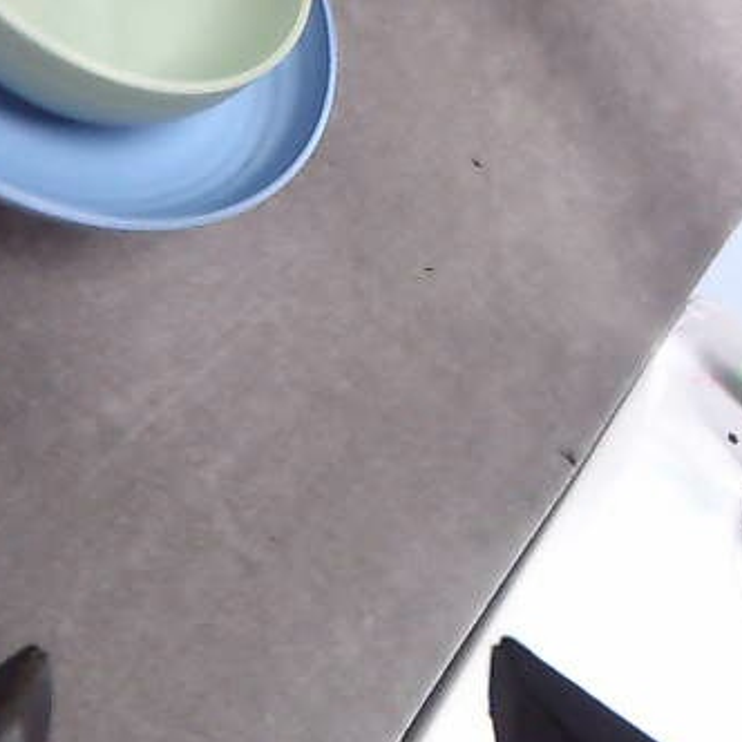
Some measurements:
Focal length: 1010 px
the bowl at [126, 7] lateral side vs the fingertips: left
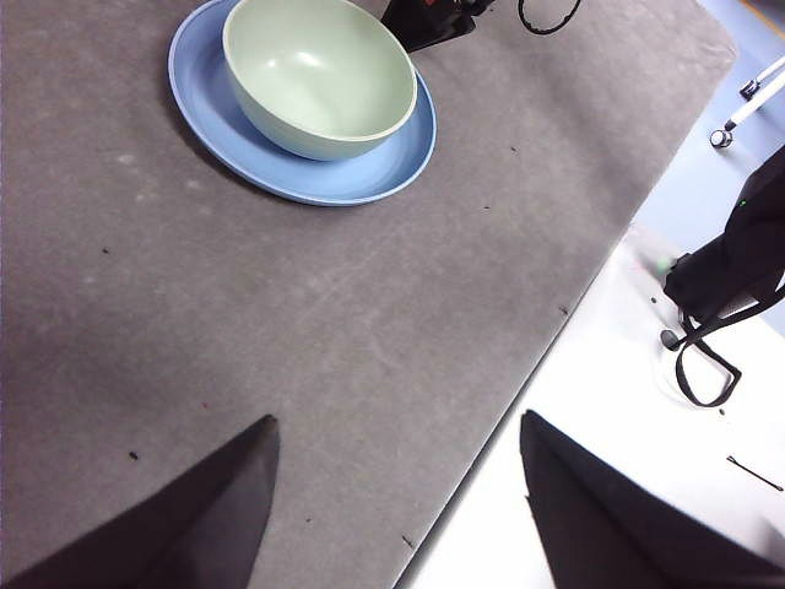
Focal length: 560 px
the blue plate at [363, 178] lateral side vs the fingertips: left
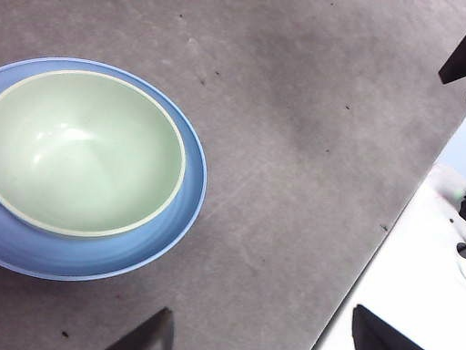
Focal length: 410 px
the blue plate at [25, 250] lateral side vs the fingertips: left
